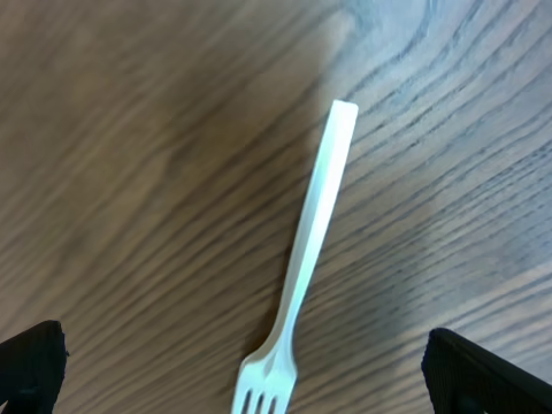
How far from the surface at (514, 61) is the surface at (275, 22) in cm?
About 8.2 cm, straight-line.
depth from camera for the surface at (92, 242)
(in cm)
Somewhere near 17.3 cm.
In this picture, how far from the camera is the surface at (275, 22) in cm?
Roughly 13.5 cm from the viewpoint.
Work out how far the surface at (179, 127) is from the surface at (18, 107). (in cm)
approx 7.5 cm
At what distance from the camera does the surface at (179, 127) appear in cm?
Roughly 15.1 cm from the viewpoint.
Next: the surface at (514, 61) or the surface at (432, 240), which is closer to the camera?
That's the surface at (514, 61).
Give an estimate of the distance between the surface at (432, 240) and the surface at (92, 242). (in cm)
~15.2 cm
